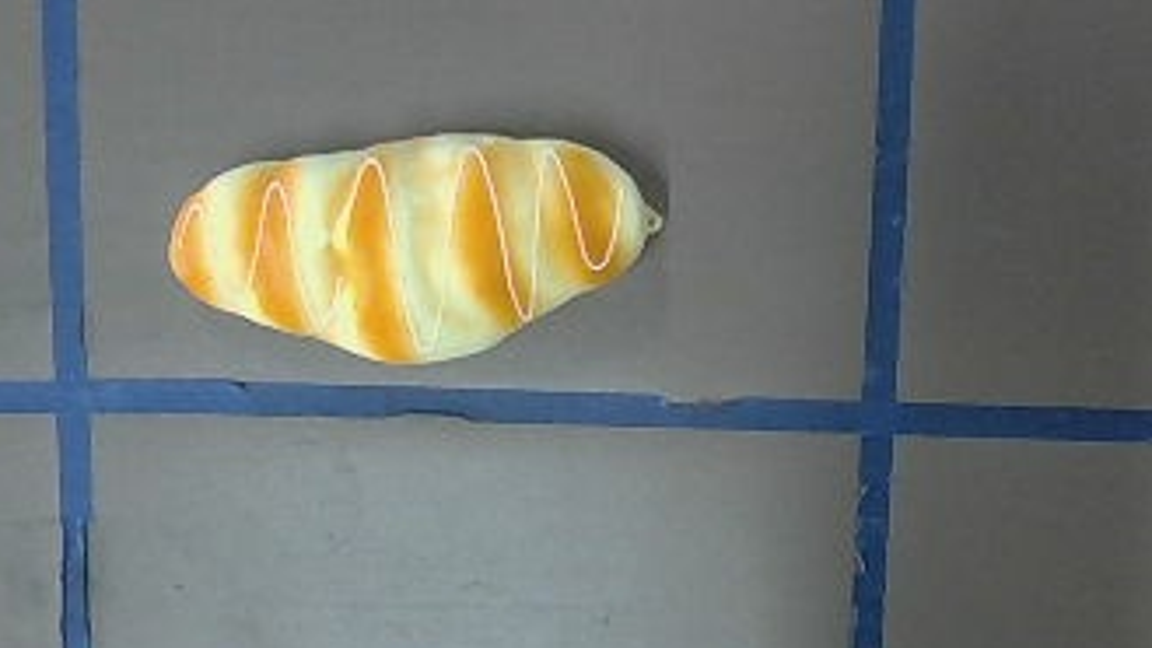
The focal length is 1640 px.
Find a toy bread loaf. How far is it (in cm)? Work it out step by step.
Location: (411, 246)
Endpoints: (187, 287), (654, 214)
Size in the image = √((654 - 187)² + (287 - 214)²) = 473 px
Actual size ≈ 13.3 cm
Depth = focal length · actual size / size in the image = 1640 · 13.3 / 473 = 46.1 cm
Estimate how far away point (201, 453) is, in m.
0.49
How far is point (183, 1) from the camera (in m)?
0.47
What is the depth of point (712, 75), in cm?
47.1
